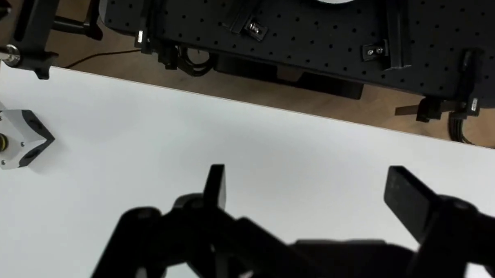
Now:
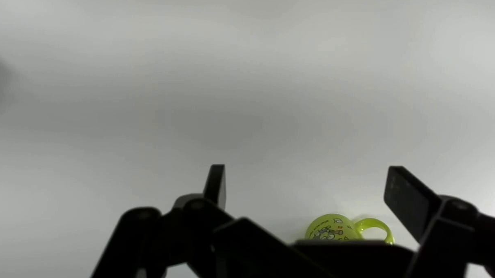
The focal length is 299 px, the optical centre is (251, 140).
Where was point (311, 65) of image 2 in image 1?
[282, 176]
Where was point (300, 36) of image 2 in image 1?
[275, 154]
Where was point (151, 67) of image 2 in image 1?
[161, 159]
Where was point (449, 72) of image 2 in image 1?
hidden
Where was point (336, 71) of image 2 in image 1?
[300, 183]
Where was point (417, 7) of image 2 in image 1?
[368, 146]
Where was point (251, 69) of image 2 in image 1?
[235, 171]
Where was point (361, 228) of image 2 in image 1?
out of view
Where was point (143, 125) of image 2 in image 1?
[146, 200]
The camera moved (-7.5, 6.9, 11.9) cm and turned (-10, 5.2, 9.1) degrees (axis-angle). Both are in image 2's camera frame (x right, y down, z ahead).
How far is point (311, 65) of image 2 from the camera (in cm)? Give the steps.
In image 1: (282, 176)
Lens distortion: small
Corrected for the turn = (282, 176) rotated by (10, -5.2, -9.1) degrees = (256, 121)
Disparity in y = 121 - 65 = 56 px
Pixels from centre = 121 - 140 = -19 px
Depth = (focal length · move down - pixels from centre · move ahead) / disparity = (299 · 6.9 - (-19) · 11.9) / 56 = (2063.1 - (-226.1)) / 56 = 2289.2 / 56 = 40.9 cm
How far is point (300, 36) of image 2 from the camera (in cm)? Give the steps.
In image 1: (275, 154)
Lens distortion: small
Corrected for the turn = (275, 154) rotated by (10, -5.2, -9.1) degrees = (246, 100)
Disparity in y = 100 - 36 = 64 px
Pixels from centre = 100 - 140 = -40 px
Depth = (focal length · move down - pixels from centre · move ahead) / disparity = (299 · 6.9 - (-40) · 11.9) / 64 = (2063.1 - (-476)) / 64 = 2539.1 / 64 = 39.7 cm
